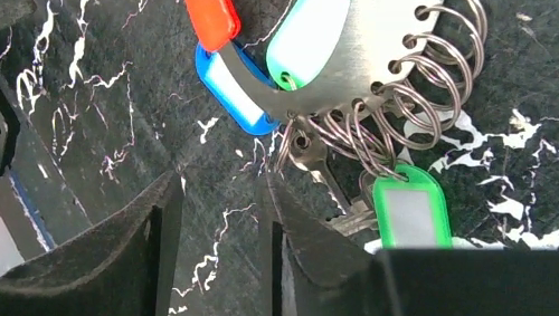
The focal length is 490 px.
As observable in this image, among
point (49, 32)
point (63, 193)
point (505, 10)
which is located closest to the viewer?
point (505, 10)

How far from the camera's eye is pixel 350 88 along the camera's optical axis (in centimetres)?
14.5

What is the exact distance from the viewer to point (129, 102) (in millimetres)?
235

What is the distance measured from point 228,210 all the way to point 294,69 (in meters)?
0.077

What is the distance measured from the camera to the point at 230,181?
203 millimetres

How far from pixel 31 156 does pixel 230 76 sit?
0.228 meters

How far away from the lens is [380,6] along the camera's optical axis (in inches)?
5.22

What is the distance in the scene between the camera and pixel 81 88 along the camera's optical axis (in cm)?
26.1

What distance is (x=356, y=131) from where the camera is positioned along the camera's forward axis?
14.8 cm

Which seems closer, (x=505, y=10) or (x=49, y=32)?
(x=505, y=10)

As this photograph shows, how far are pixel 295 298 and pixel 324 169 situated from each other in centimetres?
9.4

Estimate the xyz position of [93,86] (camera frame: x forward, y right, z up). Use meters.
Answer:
(0.252, -0.100, 0.038)

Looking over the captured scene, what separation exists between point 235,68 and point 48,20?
156mm

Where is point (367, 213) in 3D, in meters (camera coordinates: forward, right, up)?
(0.165, 0.029, -0.018)

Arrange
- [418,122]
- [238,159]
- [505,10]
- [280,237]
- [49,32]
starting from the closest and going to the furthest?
1. [280,237]
2. [505,10]
3. [418,122]
4. [238,159]
5. [49,32]

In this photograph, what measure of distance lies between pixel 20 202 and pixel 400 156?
1.037 feet

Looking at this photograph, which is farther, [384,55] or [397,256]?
[384,55]

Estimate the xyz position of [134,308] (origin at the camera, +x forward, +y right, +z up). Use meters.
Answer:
(0.093, -0.028, -0.029)

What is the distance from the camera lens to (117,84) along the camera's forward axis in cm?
23.6

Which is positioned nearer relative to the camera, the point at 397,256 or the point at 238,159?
the point at 397,256

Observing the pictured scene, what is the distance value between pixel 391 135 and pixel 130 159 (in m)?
0.151

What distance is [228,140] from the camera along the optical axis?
19.7cm

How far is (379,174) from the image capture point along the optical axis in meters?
0.156
